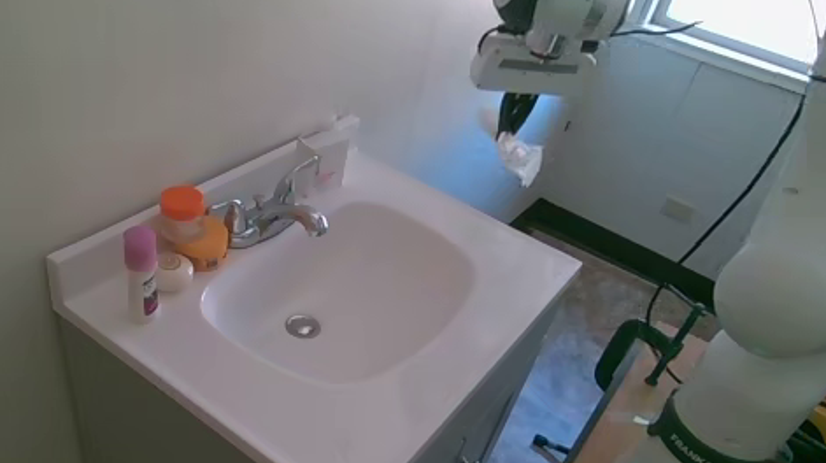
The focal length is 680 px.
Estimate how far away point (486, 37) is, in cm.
101.8
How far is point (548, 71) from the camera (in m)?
1.068
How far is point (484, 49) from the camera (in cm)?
102.6
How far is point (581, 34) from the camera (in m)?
0.915
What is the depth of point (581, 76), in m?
1.088
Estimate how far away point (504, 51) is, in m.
1.025
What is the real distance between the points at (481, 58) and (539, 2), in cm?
17.2
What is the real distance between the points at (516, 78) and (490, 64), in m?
0.057
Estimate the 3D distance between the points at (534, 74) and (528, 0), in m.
0.219
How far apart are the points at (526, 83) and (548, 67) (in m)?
0.038
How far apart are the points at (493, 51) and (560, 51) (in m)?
0.099
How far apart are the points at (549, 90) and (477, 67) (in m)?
0.140
